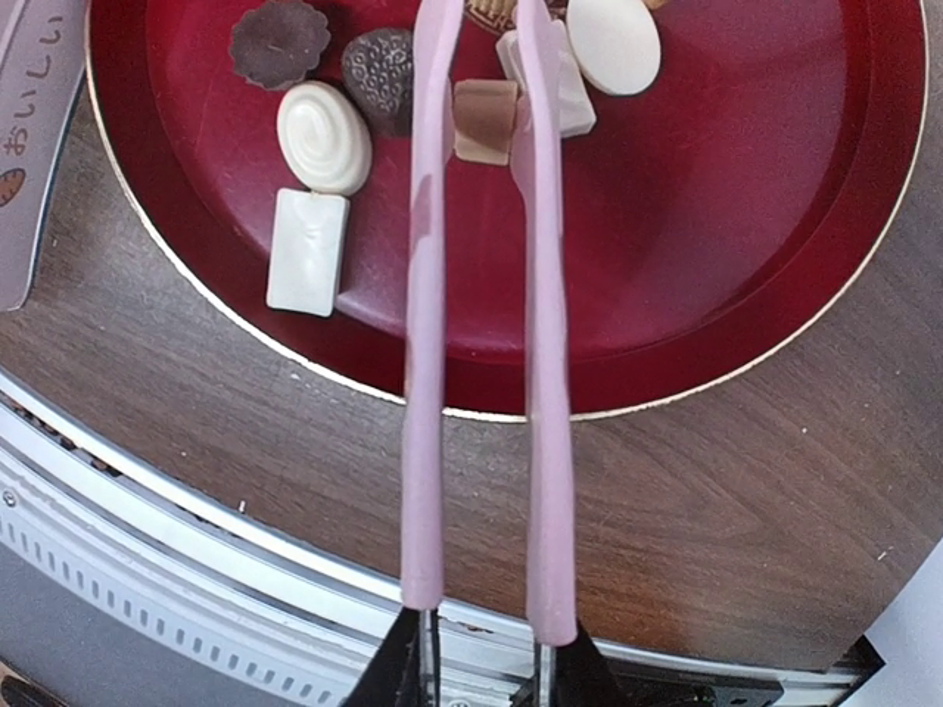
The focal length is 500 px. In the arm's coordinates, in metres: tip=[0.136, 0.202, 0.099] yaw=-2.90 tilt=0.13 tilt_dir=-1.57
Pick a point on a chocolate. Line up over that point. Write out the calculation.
Chocolate: at (280, 37)
Going straight down, the gripper lands at: (477, 427)
Offset right in the image ≈ -0.054 m
Offset up in the image ≈ 0.134 m
Image right, in the arm's axes = (cos(yaw), sin(yaw)) = (cos(-2.90), sin(-2.90)) = (-0.971, -0.239)
Image up, in the arm's axes = (-sin(yaw), cos(yaw)) = (0.239, -0.971)
Move = offset right × image right + offset up × image up = -0.054 × (-0.971, -0.239) + 0.134 × (0.239, -0.971) = (0.084, -0.117) m
New position = tip + move = (0.136, 0.202) + (0.084, -0.117) = (0.220, 0.085) m
Length of the move = √(0.084² + (-0.117)²) = 0.144 m
Lined up before the move (within 0.02 m)? 0.144 ≥ 0.02, so no
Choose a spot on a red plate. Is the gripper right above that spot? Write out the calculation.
Red plate: at (734, 190)
Going straight down, the gripper lands at: (477, 427)
Offset right in the image ≈ 0.093 m
Offset up in the image ≈ 0.086 m
Image right, in the arm's axes = (cos(yaw), sin(yaw)) = (cos(-2.90), sin(-2.90)) = (-0.971, -0.239)
Image up, in the arm's axes = (-sin(yaw), cos(yaw)) = (0.239, -0.971)
Move = offset right × image right + offset up × image up = 0.093 × (-0.971, -0.239) + 0.086 × (0.239, -0.971) = (-0.070, -0.106) m
New position = tip + move = (0.136, 0.202) + (-0.070, -0.106) = (0.066, 0.096) m
Length of the move = √((-0.070)² + (-0.106)²) = 0.127 m
Lined up (within 0.02 m)? 0.127 ≥ 0.02, so no
